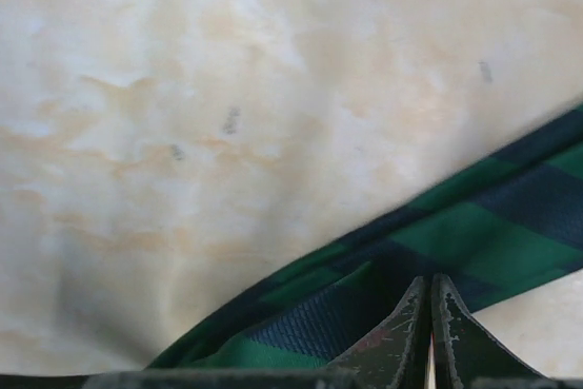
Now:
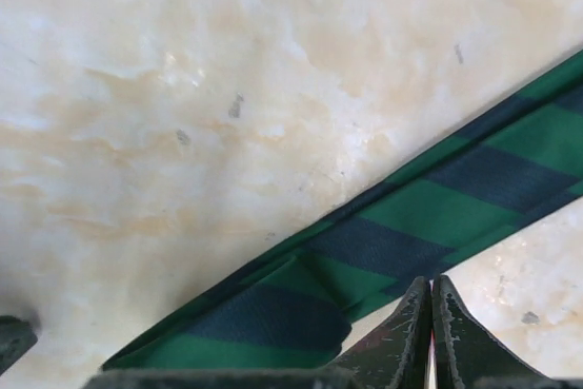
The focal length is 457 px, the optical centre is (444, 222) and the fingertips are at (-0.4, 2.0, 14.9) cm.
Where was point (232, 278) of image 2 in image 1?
[246, 296]
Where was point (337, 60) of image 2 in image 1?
[340, 74]
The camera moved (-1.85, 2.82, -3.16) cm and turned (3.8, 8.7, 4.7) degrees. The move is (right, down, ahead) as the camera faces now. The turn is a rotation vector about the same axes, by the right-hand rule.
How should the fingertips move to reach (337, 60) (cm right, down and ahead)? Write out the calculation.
In image 1: (340, 74)
Lens distortion: small
With the camera's turn undone = (340, 74) rotated by (-3.8, -8.7, -4.7) degrees = (255, 113)
Shift in x = 255 - 337 = -82 px
Pixels from centre = 255 - 444 = -189 px
Depth = (focal length × move right - pixels from centre × move ahead) / shift = (457 × (-1.85) - (-189) × (-3.16)) / (-82) = (-845.45 - 597.24) / (-82) = -1442.69 / (-82) = 17.6 cm
Right of the camera = (x - centre x) × depth / focal length = (337 - 444) × 17.6 / 457 = -4.1 cm
Down from the camera = (y - centre y) × depth / focal length = (60 - 222) × 17.6 / 457 = -6.2 cm
Offset = (right, down, depth) - fingertips = (-4.1, -6.2, 17.6) - (-0.4, 2.0, 14.9) = (-3.7, -8.2, 2.7) cm
Between the fingers? no
